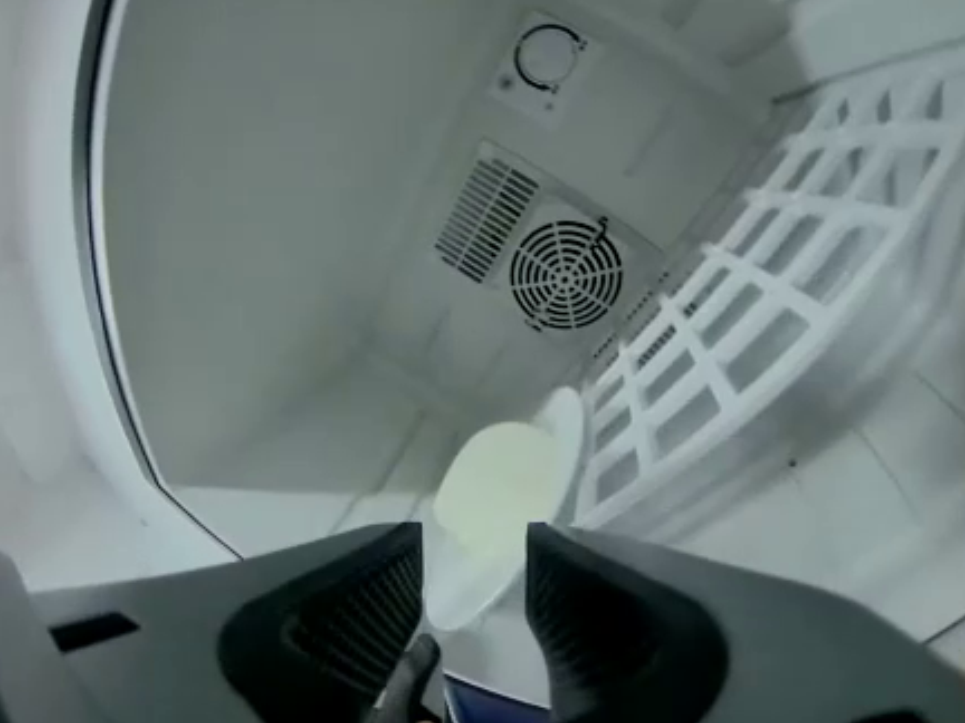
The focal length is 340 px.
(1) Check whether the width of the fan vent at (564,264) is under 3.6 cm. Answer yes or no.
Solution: no
